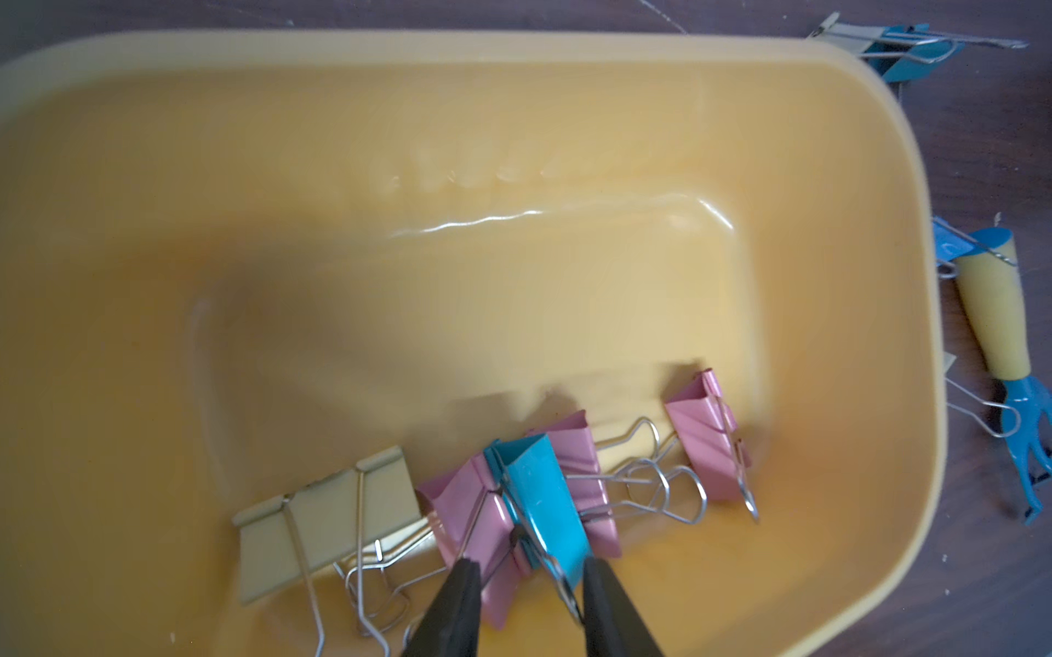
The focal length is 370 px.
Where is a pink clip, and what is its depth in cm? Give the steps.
Position in the image: (462, 494)
Edges: (444, 560), (511, 531)
Size in pixels = √((511 − 444)² + (560 − 531)²) = 73 px
True size ≈ 2.5 cm
Depth = focal length × true size / size in pixels = 370 × 2.5 / 73 = 12.7 cm
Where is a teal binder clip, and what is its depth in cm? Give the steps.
Position in the image: (524, 464)
Edges: (515, 522), (572, 499)
Size in pixels = √((572 − 515)² + (522 − 499)²) = 61 px
True size ≈ 2.1 cm
Depth = focal length × true size / size in pixels = 370 × 2.1 / 61 = 12.7 cm
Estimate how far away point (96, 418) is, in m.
0.081
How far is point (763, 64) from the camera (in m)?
0.097
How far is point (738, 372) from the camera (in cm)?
18.5
